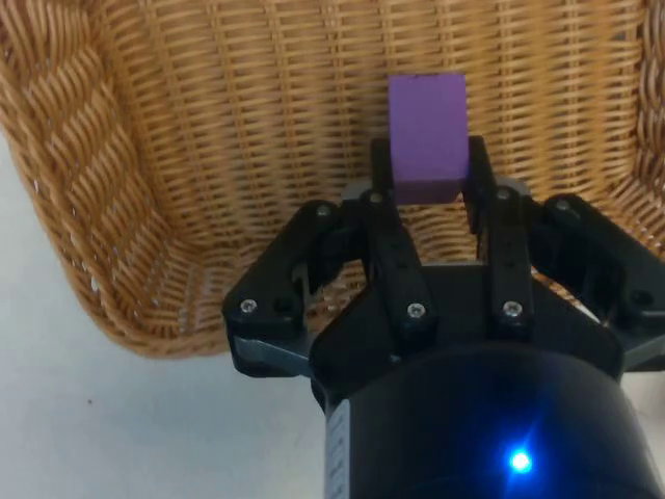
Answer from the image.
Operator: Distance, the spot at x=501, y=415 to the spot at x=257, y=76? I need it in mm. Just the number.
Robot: 217
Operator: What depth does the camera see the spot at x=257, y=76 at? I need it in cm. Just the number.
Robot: 28.4
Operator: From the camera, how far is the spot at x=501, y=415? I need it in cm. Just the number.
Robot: 10.8
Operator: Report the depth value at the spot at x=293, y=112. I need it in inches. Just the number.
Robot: 11.5
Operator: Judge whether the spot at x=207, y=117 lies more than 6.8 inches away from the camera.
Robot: Yes
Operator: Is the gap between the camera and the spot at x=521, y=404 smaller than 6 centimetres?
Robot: No
